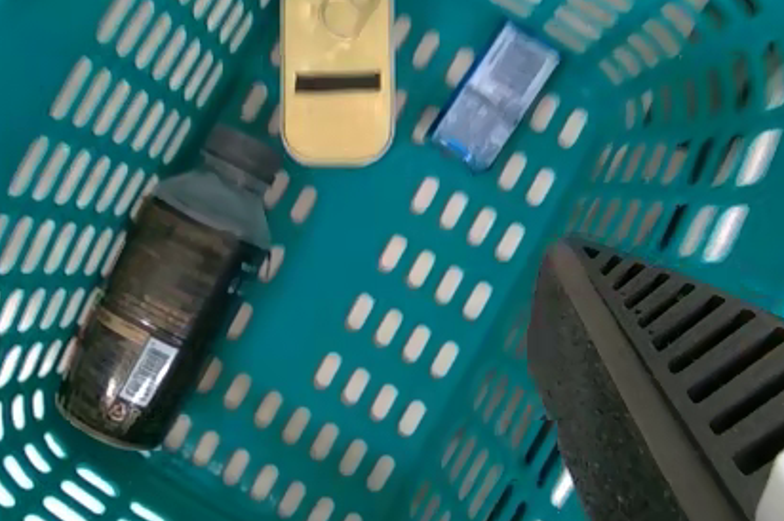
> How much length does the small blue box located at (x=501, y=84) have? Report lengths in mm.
Looks like 74 mm.
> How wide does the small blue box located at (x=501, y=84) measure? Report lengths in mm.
Looks like 37 mm.
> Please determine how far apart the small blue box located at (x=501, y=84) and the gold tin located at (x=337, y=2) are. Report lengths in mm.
Close to 97 mm.
